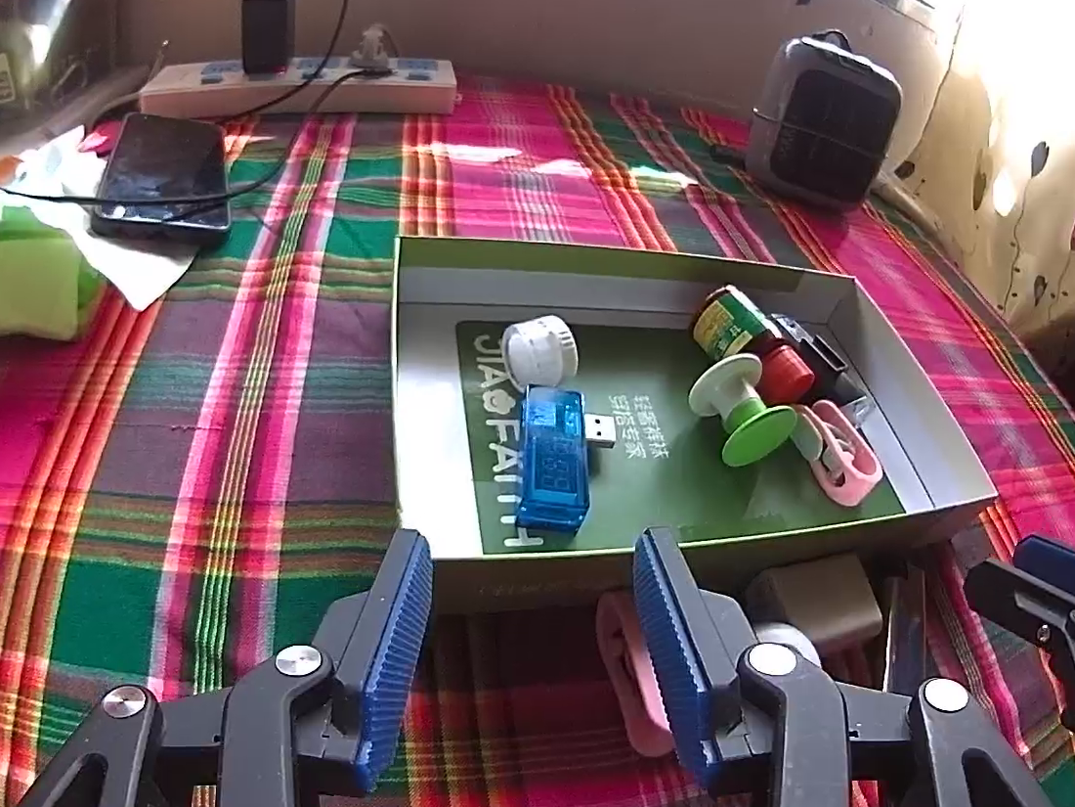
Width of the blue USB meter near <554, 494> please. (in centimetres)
Just about 2.1 centimetres.
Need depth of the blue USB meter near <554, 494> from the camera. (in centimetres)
Close to 18.4 centimetres.
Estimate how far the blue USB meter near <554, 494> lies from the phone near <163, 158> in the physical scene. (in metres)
It's about 0.293 metres.
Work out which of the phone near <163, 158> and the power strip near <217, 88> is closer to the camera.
The phone, I think.
